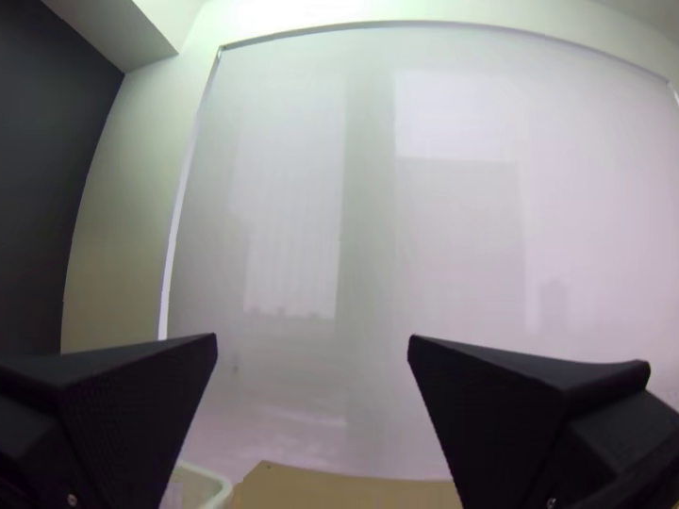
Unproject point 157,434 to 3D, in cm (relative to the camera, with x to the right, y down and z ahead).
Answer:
(-4.3, 4.4, 6.1)

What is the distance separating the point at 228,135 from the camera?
0.89m

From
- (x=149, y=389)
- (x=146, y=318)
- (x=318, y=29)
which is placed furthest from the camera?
(x=318, y=29)

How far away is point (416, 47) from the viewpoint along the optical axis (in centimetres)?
85.7

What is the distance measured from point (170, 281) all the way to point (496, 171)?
0.92 meters

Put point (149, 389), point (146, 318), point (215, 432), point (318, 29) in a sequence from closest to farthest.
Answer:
point (149, 389) → point (215, 432) → point (146, 318) → point (318, 29)

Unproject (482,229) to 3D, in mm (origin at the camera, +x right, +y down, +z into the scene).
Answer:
(336, -59, 711)

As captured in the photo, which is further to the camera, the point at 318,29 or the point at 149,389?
the point at 318,29

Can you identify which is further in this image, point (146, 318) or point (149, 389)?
point (146, 318)

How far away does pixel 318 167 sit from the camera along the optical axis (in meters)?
0.81

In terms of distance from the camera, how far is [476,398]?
7.0 cm

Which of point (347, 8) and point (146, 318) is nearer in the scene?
point (146, 318)

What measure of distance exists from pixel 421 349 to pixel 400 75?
93.5cm

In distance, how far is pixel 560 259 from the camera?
66.1cm

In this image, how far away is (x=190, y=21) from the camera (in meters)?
1.06

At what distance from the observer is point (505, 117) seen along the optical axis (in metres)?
0.76

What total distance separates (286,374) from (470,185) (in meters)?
0.63

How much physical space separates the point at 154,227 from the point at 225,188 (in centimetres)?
26.5

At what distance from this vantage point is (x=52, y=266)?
2.777ft

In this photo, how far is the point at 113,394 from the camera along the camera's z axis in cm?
4.9

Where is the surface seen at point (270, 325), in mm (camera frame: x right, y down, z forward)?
(-162, 168, 740)

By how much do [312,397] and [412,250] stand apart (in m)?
0.40

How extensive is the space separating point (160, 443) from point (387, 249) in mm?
695
